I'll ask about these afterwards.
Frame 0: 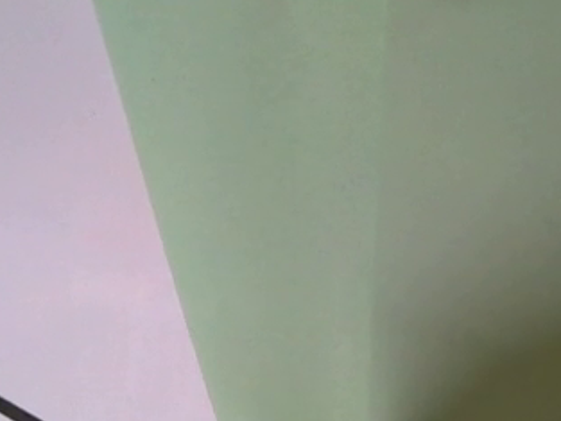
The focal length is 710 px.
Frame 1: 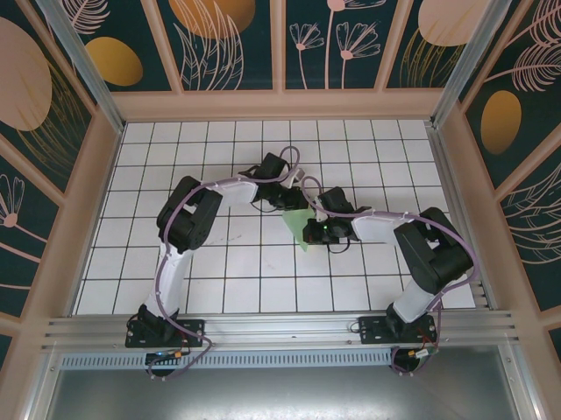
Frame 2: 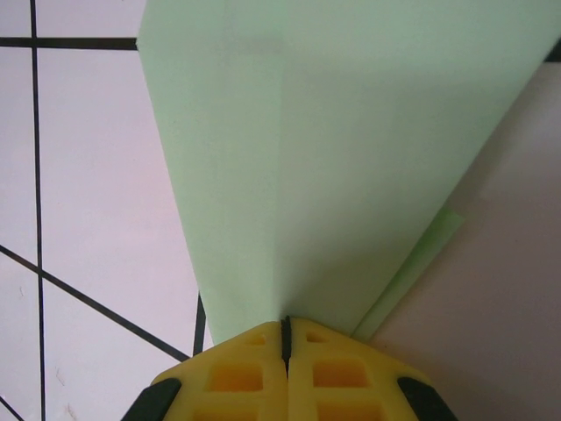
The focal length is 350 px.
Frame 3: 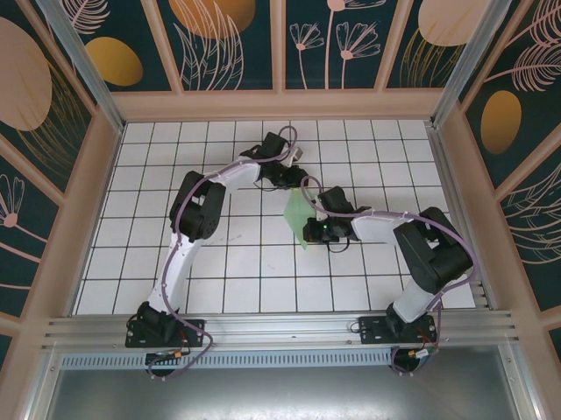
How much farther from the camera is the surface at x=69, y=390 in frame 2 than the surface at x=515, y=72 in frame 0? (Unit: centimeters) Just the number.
9.3

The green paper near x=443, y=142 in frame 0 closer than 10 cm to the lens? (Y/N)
Y

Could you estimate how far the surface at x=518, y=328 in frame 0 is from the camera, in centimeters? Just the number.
7.5

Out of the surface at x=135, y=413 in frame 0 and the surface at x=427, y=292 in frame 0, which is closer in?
surface at x=427, y=292 in frame 0

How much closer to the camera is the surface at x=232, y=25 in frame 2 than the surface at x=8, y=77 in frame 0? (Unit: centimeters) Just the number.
5.2

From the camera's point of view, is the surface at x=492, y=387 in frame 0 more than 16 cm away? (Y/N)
N

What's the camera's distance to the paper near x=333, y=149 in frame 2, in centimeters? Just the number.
7.6

